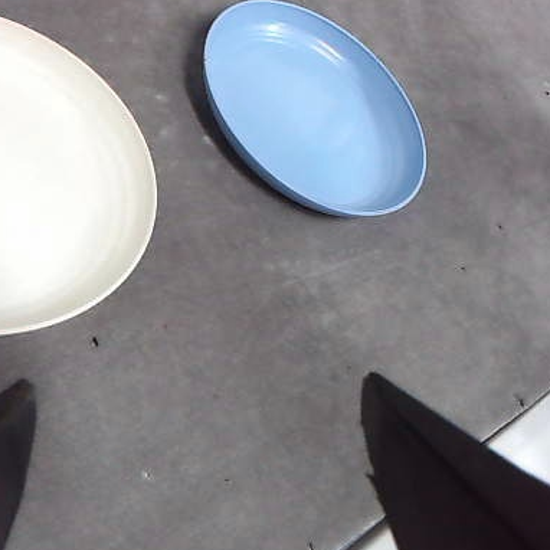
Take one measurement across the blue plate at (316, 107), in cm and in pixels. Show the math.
Real span ≈ 19.9 cm
Opposite edges: (217, 17), (405, 204)
Span in the image = √((405 − 217)² + (204 − 17)²) = 265 px
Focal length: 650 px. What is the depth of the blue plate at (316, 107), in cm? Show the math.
Distance = focal length × real span ÷ span in the image = 650 × 19.9 ÷ 265 = 48.8 cm
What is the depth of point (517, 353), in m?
0.502
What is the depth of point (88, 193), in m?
0.384
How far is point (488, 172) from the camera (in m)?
0.609
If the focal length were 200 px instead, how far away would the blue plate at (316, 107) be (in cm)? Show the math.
Distance = focal length × real span ÷ span in the image = 200 × 19.9 ÷ 265 = 15.0 cm
